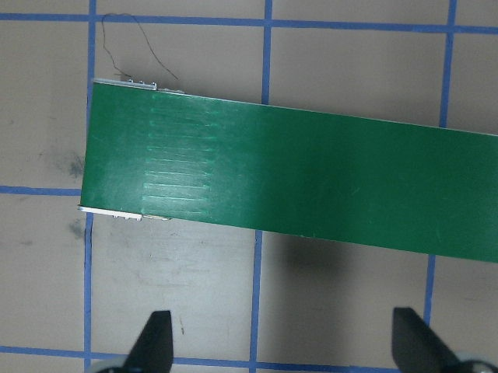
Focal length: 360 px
> What three-part shift, in the hand's frame, reaches the green conveyor belt seen at (310, 174)?
(1) left: 5.8cm, then up: 4.5cm, then forward: 27.4cm
(2) left: 5.8cm, then down: 4.5cm, then forward: 27.4cm
(3) right: 5.8cm, then up: 4.5cm, then forward: 27.4cm
(4) right: 5.8cm, then down: 4.5cm, then forward: 27.4cm
(3) right: 5.8cm, then up: 4.5cm, then forward: 27.4cm
